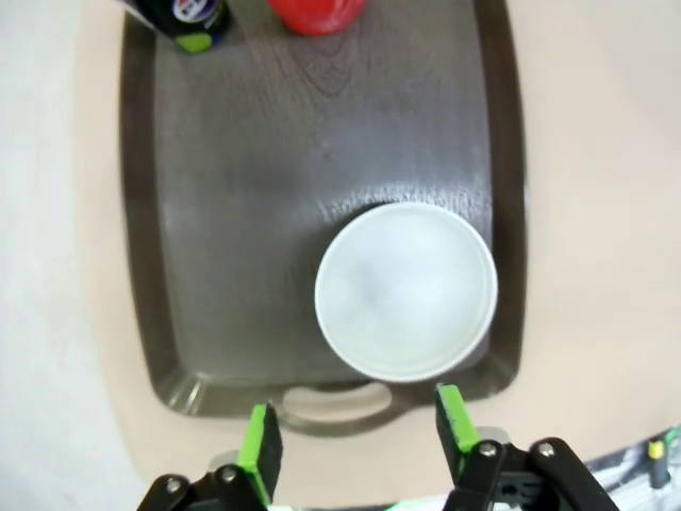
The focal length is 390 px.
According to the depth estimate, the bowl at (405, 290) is 27.8 centimeters from the camera.
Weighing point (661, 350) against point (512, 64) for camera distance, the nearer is point (512, 64).
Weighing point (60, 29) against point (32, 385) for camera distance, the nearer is point (60, 29).
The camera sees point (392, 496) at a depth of 32.0 centimeters.
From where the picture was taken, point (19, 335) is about 28.9 centimeters away.
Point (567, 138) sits 26.7 centimeters from the camera.
